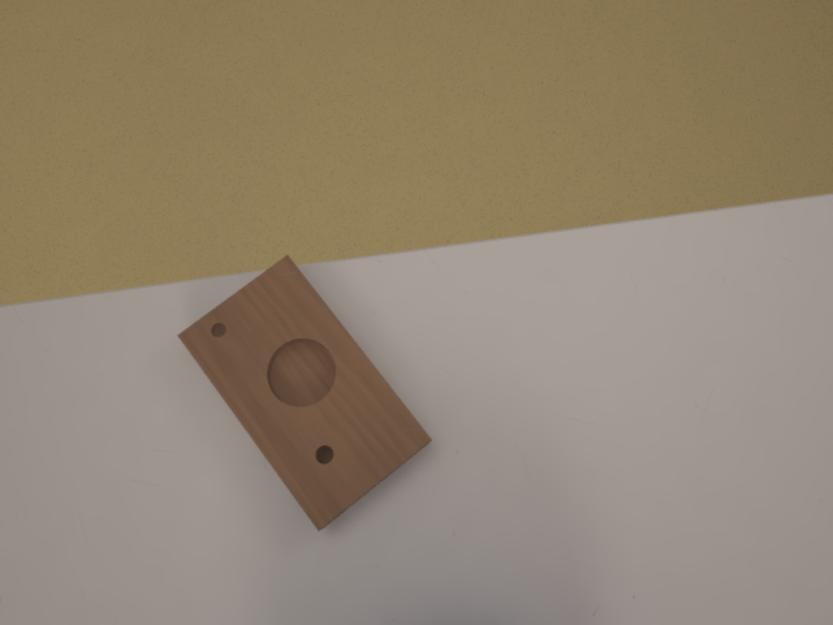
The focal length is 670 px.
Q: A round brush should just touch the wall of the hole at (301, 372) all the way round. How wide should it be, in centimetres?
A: 4.4
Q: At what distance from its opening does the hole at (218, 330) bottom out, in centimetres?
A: 0.5
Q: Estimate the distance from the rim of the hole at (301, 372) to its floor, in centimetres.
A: 1.1
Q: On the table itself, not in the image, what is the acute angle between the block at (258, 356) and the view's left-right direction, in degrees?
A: 52
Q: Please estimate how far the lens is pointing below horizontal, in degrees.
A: 77
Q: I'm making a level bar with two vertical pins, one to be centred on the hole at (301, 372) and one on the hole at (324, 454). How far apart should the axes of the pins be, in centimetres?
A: 5.4
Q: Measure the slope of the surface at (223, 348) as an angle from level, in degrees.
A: 0
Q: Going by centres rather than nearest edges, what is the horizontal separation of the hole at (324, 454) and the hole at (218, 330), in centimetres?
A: 10.7
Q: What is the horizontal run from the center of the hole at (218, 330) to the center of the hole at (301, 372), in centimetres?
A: 6.1
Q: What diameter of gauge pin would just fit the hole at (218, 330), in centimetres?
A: 1.0
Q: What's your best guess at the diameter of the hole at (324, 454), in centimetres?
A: 1.1
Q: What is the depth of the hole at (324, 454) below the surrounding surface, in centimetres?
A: 1.5
